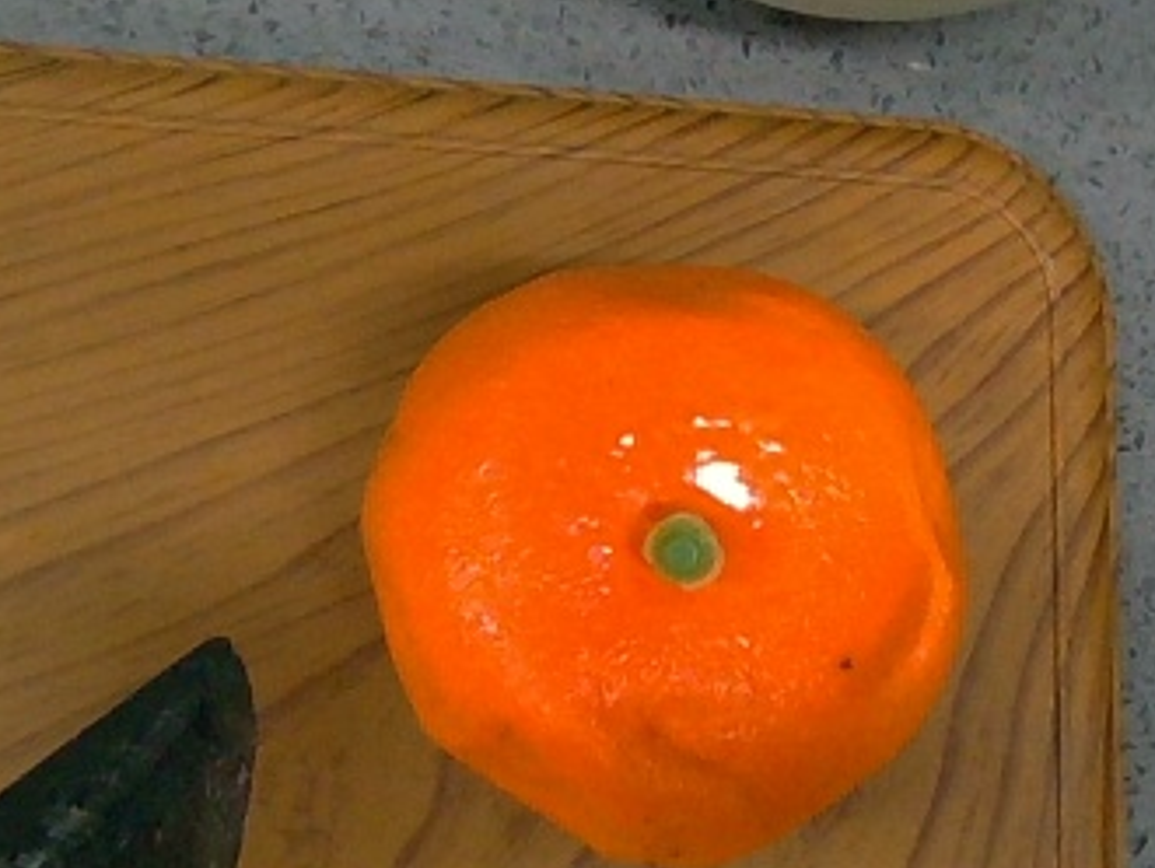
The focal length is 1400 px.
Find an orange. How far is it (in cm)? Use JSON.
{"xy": [663, 537], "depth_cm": 14.6}
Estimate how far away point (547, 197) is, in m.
0.213
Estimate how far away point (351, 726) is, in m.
0.197
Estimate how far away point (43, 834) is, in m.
0.077
